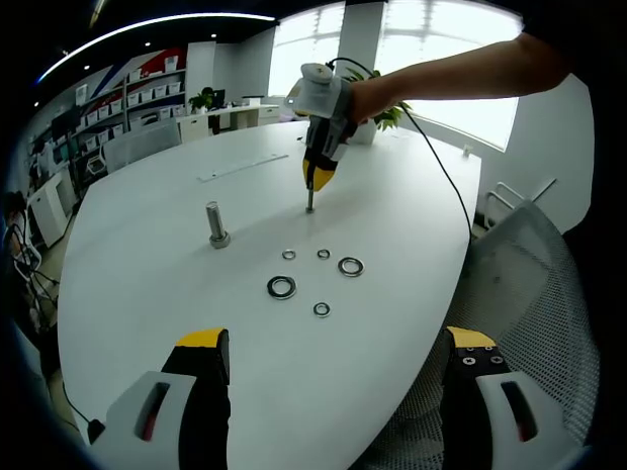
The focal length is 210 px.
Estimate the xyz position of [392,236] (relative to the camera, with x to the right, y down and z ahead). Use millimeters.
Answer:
(133, 1, 341)

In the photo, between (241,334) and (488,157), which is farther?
(488,157)

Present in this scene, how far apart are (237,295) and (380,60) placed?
2930mm

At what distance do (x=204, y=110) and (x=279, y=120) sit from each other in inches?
46.70

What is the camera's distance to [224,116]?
2677 mm

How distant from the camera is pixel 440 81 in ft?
0.65

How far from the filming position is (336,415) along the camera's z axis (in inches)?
5.25

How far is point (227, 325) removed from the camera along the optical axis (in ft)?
0.65

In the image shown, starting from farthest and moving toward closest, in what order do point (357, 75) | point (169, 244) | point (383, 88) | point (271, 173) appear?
point (357, 75)
point (271, 173)
point (169, 244)
point (383, 88)

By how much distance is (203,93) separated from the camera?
2452mm

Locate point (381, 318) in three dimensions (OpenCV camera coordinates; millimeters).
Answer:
(75, 94, 217)

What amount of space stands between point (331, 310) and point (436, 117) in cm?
250.0

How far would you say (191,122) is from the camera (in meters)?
1.97

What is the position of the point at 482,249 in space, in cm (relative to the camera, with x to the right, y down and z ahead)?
(30.0, 2.4, 29.4)

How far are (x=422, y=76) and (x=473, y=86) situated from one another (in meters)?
0.08

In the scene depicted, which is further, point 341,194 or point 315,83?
point 341,194

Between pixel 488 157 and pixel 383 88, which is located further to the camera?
pixel 488 157

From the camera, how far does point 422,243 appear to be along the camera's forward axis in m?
0.33

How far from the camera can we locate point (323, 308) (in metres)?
0.23

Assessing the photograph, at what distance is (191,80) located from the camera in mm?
3016

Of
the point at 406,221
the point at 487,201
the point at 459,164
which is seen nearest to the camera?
the point at 406,221

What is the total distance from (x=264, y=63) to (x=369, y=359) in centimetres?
459.4

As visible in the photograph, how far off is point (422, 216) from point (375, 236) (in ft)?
0.48
